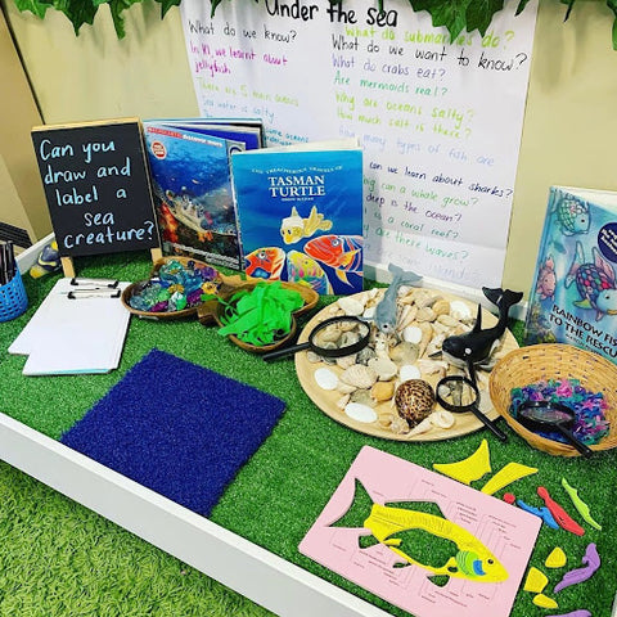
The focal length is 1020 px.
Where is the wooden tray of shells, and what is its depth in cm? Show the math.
Location: (396, 366)
Opposite edges: (306, 390), (512, 336)
Span in pixels = √((512 - 306)² + (390 - 336)²) = 213 px
Real span ≈ 38.6 cm
Depth = focal length · real span / span in pixels = 1020 · 38.6 / 213 = 184.8 cm
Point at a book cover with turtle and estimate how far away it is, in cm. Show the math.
Location: (302, 214)
Opposite edges: (280, 148), (328, 293)
Span in pixels = √((328 - 280)² + (293 - 148)²) = 153 px
Real span ≈ 29.6 cm
Depth = focal length · real span / span in pixels = 1020 · 29.6 / 153 = 197.3 cm
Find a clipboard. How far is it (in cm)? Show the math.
Location: (75, 329)
Opposite edges: (22, 370), (129, 284)
Span in pixels = √((129 - 22)² + (370 - 284)²) = 137 px
Real span ≈ 27.2 cm
Depth = focal length · real span / span in pixels = 1020 · 27.2 / 137 = 202.5 cm
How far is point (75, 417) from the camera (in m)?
1.846
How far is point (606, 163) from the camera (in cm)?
172.1
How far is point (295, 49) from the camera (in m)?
1.867
